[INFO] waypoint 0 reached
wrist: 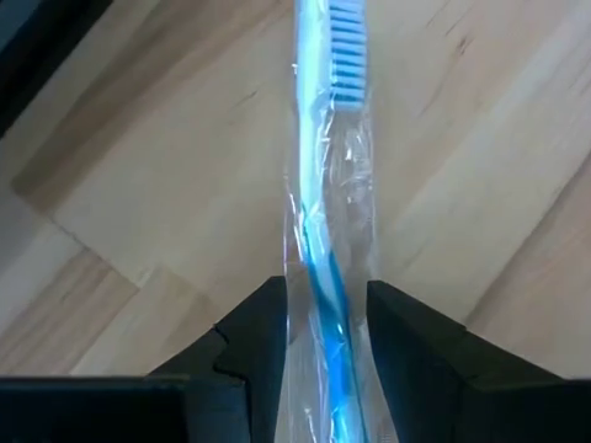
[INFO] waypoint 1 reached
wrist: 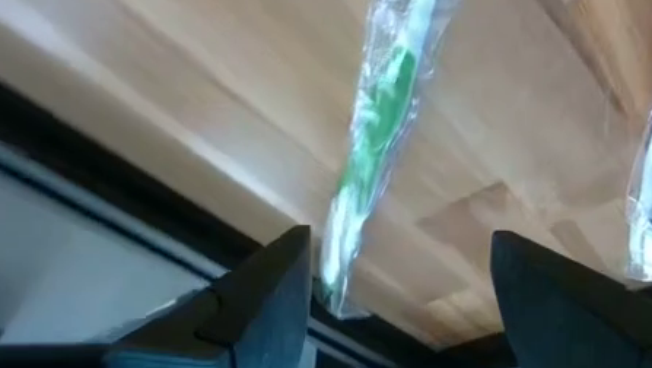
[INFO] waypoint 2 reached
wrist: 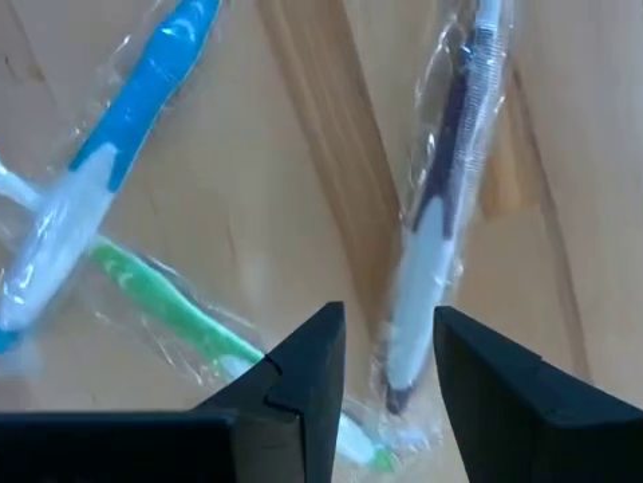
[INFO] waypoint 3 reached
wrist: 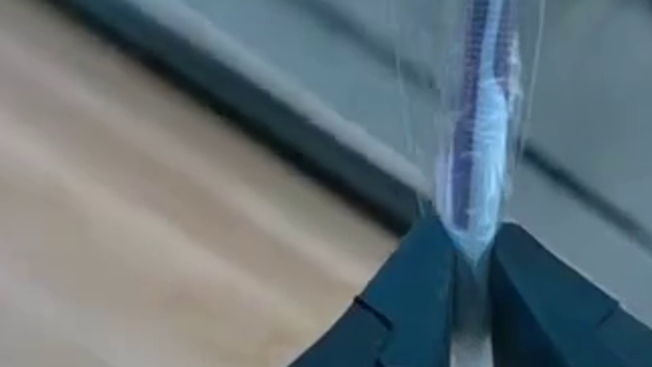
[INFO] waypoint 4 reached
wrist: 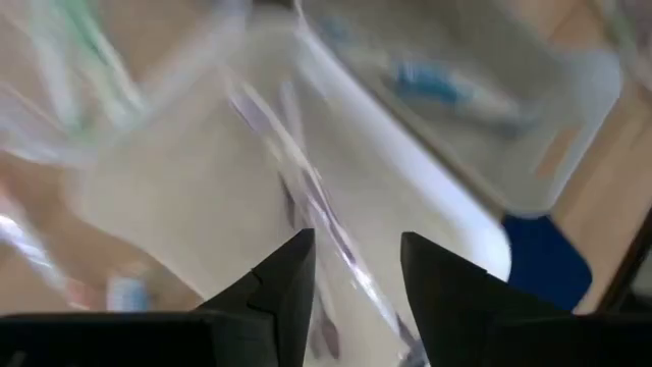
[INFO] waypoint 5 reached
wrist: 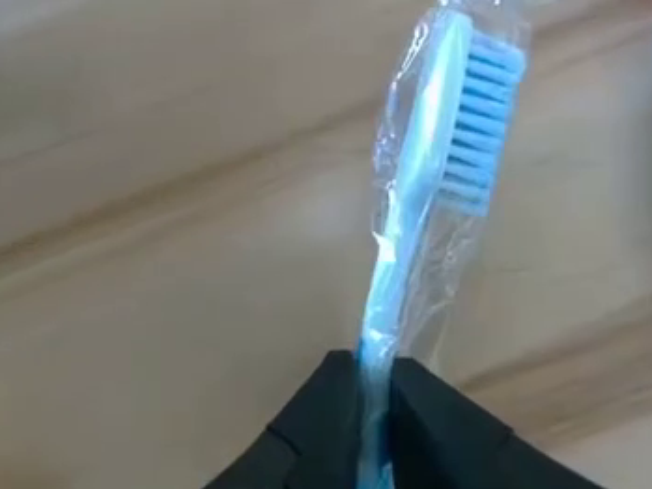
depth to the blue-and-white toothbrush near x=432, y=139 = 0.104 m
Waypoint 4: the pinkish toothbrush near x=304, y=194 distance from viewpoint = 0.231 m
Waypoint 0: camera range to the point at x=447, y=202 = 0.113 m
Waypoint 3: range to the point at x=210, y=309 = 0.249 m
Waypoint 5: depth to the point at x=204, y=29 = 0.099 m
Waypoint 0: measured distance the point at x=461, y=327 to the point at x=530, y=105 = 0.073 m
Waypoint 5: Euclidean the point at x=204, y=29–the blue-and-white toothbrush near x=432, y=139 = 0.042 m
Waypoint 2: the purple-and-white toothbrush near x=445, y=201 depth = 0.126 m
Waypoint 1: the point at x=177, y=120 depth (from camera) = 0.153 m
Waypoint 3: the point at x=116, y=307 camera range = 0.236 m
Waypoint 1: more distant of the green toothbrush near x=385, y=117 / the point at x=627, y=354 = the green toothbrush near x=385, y=117
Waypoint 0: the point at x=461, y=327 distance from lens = 0.076 m
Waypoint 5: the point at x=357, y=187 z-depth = 0.105 m
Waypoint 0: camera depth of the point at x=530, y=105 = 0.113 m
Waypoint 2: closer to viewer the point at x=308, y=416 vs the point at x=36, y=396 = the point at x=308, y=416
